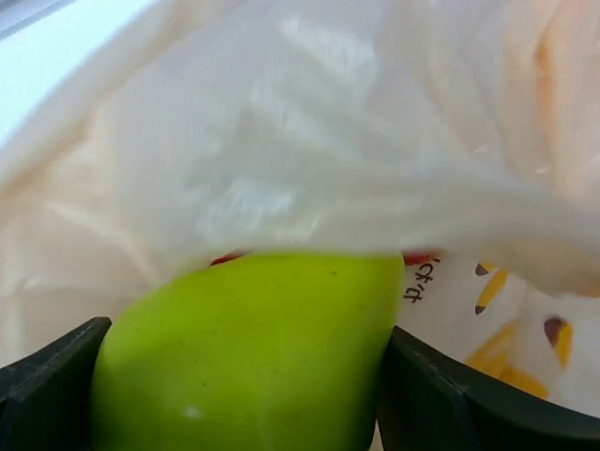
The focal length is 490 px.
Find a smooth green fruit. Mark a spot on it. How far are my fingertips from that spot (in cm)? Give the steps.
Where the fingertips would meet: pixel (239, 329), depth: about 14.9 cm
Smooth green fruit: pixel (243, 399), depth: about 9.5 cm
Forward = object depth - fingertip depth = 9.5 - 14.9 = -5.4 cm
Right of the fingertips: about 0.1 cm
Down from the fingertips: about 0.6 cm
Distance = sqrt(forward^2 + right^2 + down^2) = sqrt((-5.4)^2 + 0.1^2 + 0.6^2) = 5.4 cm
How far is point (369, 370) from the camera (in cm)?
11.5
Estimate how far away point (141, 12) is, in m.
0.317
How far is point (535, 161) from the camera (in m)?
0.245
